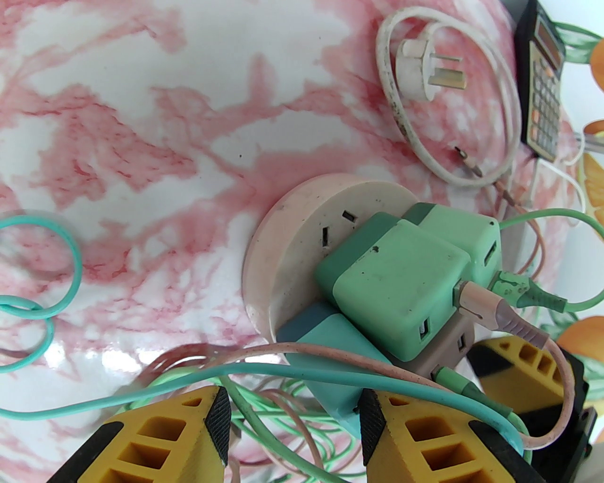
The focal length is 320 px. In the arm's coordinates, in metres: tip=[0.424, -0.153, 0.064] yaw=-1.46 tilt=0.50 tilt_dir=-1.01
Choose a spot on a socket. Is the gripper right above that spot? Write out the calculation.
Socket: at (289, 244)
Going straight down, the gripper lands at: (219, 311)
Offset right in the image ≈ 0.022 m
Offset up in the image ≈ 0.037 m
Image right, in the arm's axes = (cos(yaw), sin(yaw)) = (cos(-1.46), sin(-1.46)) = (0.111, -0.994)
Image up, in the arm's axes = (-sin(yaw), cos(yaw)) = (0.994, 0.111)
Move = offset right × image right + offset up × image up = 0.022 × (0.111, -0.994) + 0.037 × (0.994, 0.111) = (0.039, -0.018) m
Goal = tip + move = (0.424, -0.153) + (0.039, -0.018) = (0.463, -0.171) m
Length of the move = √(0.039² + (-0.018)²) = 0.043 m
Lined up (within 0.02 m)? 0.043 ≥ 0.02, so no
